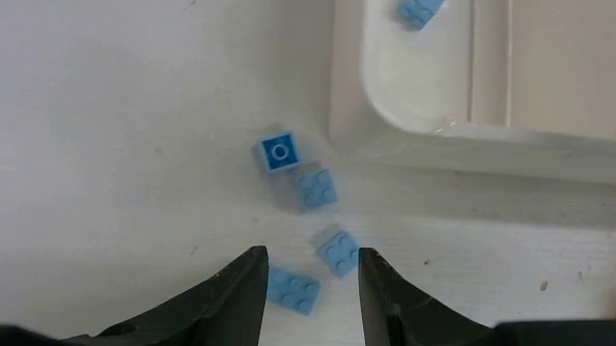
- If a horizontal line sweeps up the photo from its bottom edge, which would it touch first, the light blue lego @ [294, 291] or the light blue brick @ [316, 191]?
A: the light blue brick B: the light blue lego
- B
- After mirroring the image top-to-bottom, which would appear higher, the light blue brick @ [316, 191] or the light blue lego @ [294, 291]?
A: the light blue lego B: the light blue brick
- A
